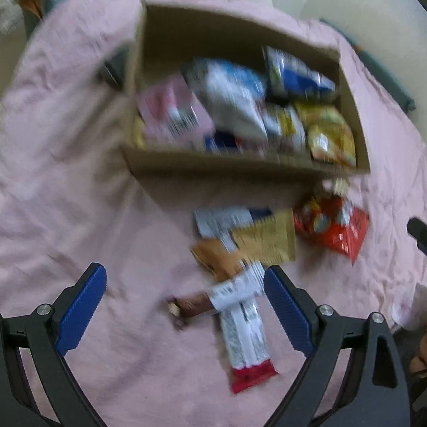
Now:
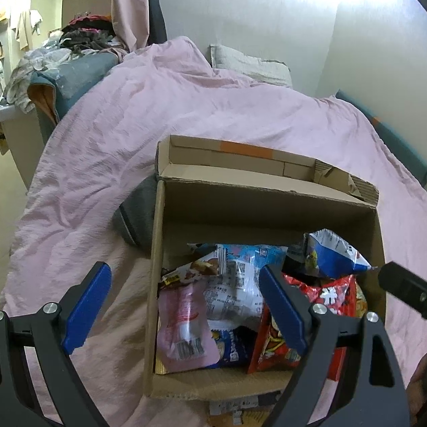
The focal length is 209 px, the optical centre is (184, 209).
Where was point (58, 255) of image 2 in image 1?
[44, 107]
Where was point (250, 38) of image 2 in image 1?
out of view
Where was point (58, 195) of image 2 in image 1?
[46, 66]
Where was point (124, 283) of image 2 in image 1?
[107, 112]
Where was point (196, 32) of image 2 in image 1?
out of view
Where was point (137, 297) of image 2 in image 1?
[120, 120]
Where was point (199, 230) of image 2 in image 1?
[177, 64]
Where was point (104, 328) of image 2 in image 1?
[86, 151]
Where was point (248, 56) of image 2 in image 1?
out of view
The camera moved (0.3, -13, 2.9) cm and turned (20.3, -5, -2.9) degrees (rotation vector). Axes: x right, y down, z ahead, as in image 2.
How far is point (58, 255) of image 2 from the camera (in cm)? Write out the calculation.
Match in image 1: (44, 107)
Lens distortion: too large to triangulate
Estimated depth ≈ 24.7 cm
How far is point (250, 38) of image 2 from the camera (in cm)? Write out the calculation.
Match in image 1: out of view, so can't triangulate
Estimated depth ≈ 105.3 cm
